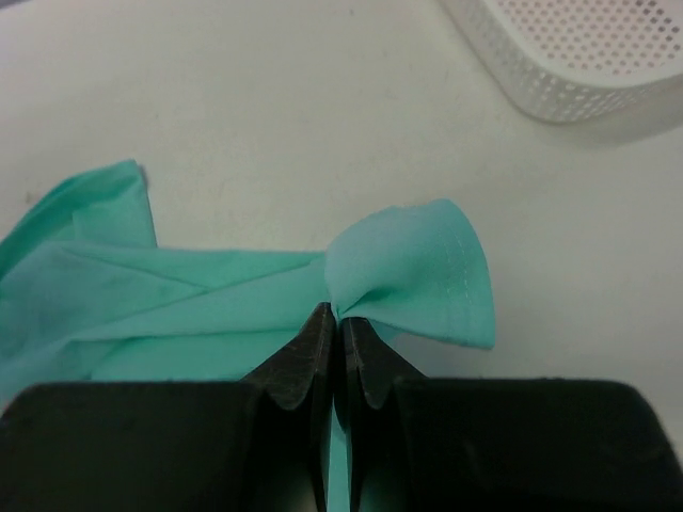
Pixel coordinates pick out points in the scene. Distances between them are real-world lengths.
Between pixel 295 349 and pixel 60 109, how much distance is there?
458 millimetres

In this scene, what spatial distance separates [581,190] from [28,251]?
1.599ft

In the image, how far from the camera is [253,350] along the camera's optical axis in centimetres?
33.5

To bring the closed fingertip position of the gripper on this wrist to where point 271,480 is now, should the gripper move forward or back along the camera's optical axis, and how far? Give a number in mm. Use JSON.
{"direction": "back", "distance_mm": 95}

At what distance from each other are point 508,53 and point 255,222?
24.7 centimetres

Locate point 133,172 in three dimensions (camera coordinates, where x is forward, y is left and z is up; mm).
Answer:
(393, 193, 77)

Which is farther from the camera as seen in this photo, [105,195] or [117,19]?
[117,19]

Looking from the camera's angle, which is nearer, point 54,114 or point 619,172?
point 619,172

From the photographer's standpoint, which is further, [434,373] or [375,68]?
[375,68]

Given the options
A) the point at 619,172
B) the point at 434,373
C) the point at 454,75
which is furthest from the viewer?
the point at 454,75

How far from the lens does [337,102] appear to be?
15.68 inches

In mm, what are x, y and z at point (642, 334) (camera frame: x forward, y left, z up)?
(313, -229, -60)

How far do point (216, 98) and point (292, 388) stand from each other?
397mm

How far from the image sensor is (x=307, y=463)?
2.79 inches

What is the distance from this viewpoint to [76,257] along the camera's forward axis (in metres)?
0.371

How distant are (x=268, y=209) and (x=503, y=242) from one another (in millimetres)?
201

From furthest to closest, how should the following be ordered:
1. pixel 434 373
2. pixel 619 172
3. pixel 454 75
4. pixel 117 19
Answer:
pixel 117 19 > pixel 454 75 > pixel 619 172 > pixel 434 373

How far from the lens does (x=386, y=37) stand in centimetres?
41.6

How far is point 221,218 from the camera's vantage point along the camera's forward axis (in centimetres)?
37.2

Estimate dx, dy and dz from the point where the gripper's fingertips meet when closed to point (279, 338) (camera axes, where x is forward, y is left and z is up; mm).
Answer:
(187, 45, -48)

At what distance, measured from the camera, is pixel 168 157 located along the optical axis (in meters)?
0.395

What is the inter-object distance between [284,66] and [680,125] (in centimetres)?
36.2

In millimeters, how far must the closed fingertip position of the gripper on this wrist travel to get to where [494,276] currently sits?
226

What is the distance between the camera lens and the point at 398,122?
1.267ft

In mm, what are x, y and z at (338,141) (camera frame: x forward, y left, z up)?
(386, 0, 104)

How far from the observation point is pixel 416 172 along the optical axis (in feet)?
1.212

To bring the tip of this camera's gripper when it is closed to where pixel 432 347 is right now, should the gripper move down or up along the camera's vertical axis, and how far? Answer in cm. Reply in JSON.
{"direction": "down", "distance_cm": 5.3}
